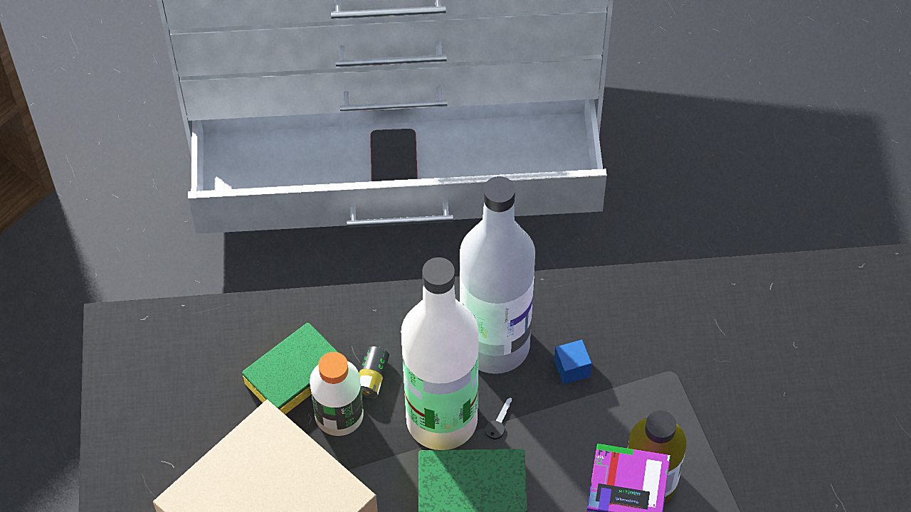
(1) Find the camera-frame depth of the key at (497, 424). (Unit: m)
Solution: 2.00
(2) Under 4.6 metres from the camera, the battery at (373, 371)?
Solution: yes
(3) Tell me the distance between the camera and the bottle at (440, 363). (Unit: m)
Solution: 1.83
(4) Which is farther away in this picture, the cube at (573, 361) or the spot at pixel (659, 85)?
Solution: spot at pixel (659, 85)
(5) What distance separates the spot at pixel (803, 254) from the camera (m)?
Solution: 2.12
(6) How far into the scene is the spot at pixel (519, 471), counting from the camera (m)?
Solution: 1.94
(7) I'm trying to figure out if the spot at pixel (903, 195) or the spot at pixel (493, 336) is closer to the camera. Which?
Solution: spot at pixel (493, 336)
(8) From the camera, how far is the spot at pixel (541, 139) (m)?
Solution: 2.99
